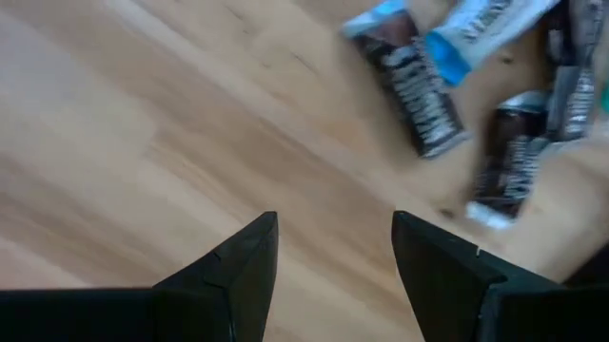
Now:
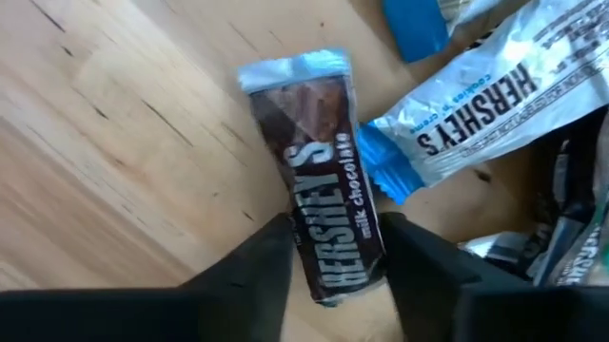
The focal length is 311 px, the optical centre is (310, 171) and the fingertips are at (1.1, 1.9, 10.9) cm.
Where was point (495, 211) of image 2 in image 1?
[519, 80]
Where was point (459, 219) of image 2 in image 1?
[497, 91]
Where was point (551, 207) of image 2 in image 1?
[552, 65]
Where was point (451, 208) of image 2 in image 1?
[490, 85]
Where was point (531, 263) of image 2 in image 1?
[548, 103]
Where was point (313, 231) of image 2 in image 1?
[409, 106]
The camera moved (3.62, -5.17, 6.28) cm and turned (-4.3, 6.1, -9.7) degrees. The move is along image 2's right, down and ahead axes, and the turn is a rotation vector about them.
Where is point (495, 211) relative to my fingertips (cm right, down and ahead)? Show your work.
Match in image 1: (519, 80)
Lens distortion: small
Without the rotation = (519, 80) rotated by (4.3, -6.1, 9.7) degrees = (491, 94)
Parallax in y = 94 - 211 = -117 px
Pixels from centre = 94 - 171 = -77 px
Depth = (focal length * move down - pixels from centre * move ahead) / parallax = (311 * (-5.17) - (-77) * 6.28) / (-117) = (-1607.87 - (-483.56)) / (-117) = -1124.31 / (-117) = 9.6 cm
Right of the camera = (x - centre x) * depth / focal length = (495 - 310) * 9.6 / 311 = 5.7 cm
Down from the camera = (y - centre y) * depth / focal length = (211 - 171) * 9.6 / 311 = 1.2 cm
Offset = (right, down, depth) - fingertips = (5.7, 1.2, 9.6) - (1.1, 1.9, 10.9) = (4.6, -0.7, -1.3) cm
Would the fingertips close on that exact spot? maybe
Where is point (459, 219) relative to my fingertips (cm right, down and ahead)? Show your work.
Match in image 1: (497, 91)
Lens distortion: small
Without the rotation = (497, 91) rotated by (4.3, -6.1, 9.7) degrees = (469, 100)
Parallax in y = 100 - 219 = -119 px
Pixels from centre = 100 - 171 = -71 px
Depth = (focal length * move down - pixels from centre * move ahead) / parallax = (311 * (-5.17) - (-71) * 6.28) / (-119) = (-1607.87 - (-445.88)) / (-119) = -1161.99 / (-119) = 9.8 cm
Right of the camera = (x - centre x) * depth / focal length = (459 - 310) * 9.8 / 311 = 4.7 cm
Down from the camera = (y - centre y) * depth / focal length = (219 - 171) * 9.8 / 311 = 1.5 cm
Offset = (right, down, depth) - fingertips = (4.7, 1.5, 9.8) - (1.1, 1.9, 10.9) = (3.6, -0.4, -1.1) cm
Would the fingertips close on that exact spot? maybe
